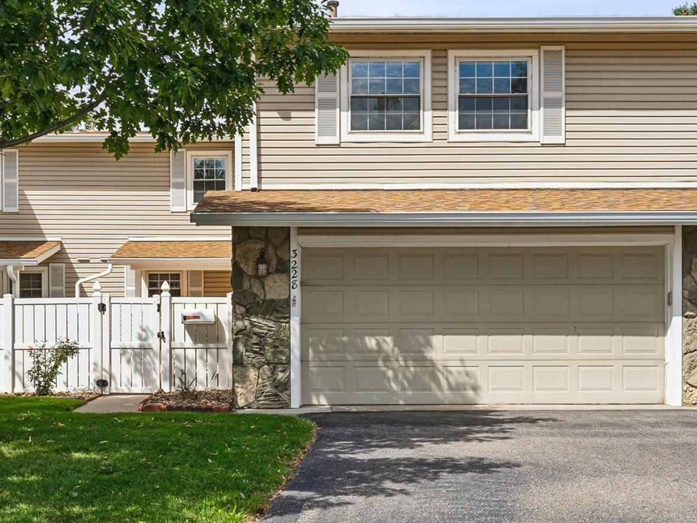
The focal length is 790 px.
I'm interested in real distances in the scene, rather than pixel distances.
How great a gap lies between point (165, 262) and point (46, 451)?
30.9 feet

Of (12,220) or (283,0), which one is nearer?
(283,0)

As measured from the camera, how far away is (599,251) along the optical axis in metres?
10.5

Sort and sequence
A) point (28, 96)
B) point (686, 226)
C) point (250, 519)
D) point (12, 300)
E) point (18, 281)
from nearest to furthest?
point (250, 519)
point (28, 96)
point (686, 226)
point (12, 300)
point (18, 281)

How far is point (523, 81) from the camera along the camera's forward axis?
1110cm

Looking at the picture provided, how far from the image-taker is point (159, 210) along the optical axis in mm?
18264

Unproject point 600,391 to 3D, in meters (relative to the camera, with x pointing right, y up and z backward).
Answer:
(3.35, -1.72, -10.50)

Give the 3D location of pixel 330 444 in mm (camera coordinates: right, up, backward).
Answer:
(-185, -1852, -8058)

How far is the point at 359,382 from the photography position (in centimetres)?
1049

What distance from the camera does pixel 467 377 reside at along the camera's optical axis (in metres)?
10.5

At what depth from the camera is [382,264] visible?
34.4 feet

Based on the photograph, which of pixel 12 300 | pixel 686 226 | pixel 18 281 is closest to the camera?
pixel 686 226

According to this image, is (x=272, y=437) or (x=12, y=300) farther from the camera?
(x=12, y=300)

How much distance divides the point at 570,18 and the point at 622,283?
3.68 metres

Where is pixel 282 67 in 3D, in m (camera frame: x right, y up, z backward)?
(-0.73, 2.14, -8.71)

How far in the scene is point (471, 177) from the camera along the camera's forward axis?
1115 cm

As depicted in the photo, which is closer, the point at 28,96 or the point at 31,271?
the point at 28,96

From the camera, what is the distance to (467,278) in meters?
10.5

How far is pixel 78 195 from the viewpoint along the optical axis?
18190 millimetres

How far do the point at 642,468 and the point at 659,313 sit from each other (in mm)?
3978

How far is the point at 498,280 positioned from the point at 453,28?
11.5ft

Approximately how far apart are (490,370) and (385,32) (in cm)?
481

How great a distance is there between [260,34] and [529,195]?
167 inches
